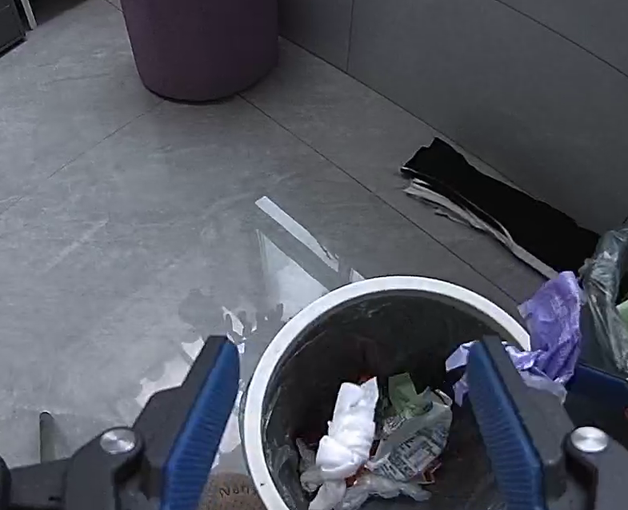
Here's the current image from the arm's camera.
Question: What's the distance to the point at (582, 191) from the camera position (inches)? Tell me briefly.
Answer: Maybe 27.7 in.

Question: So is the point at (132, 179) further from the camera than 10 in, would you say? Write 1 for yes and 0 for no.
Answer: 1

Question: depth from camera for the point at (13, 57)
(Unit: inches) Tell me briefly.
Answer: Looks like 39.8 in.

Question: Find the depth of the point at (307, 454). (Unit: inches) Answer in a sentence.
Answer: I'd estimate 19.2 in.

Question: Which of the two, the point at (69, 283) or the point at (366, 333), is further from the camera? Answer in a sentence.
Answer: The more distant is the point at (69, 283).

